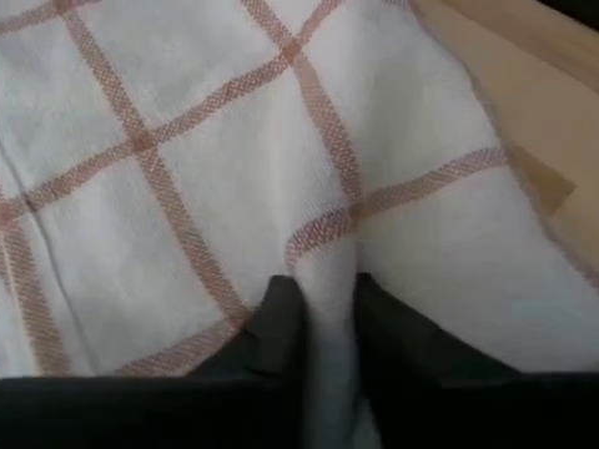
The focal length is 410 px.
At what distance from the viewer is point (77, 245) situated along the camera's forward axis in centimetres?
12.7

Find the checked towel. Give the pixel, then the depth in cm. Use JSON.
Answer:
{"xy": [322, 270], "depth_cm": 10.5}

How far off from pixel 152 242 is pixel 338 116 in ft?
0.228

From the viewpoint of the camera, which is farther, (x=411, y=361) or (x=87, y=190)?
(x=87, y=190)

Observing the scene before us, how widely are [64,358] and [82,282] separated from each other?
0.90 inches

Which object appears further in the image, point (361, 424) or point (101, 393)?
point (361, 424)

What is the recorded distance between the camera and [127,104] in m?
0.141

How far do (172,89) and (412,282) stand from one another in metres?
0.104

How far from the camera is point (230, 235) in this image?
0.412 ft

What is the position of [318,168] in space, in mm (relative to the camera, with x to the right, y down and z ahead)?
(6, -16, 119)

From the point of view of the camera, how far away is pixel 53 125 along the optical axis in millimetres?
141

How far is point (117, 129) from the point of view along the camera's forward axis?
13.8cm

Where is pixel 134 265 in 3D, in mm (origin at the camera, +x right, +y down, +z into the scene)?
(-51, 13, 123)

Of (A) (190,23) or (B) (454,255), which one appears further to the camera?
(A) (190,23)

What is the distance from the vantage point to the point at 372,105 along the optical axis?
0.412 feet

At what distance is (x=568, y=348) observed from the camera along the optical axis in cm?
10.5

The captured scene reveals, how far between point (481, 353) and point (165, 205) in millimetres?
100

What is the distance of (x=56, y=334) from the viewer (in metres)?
0.118
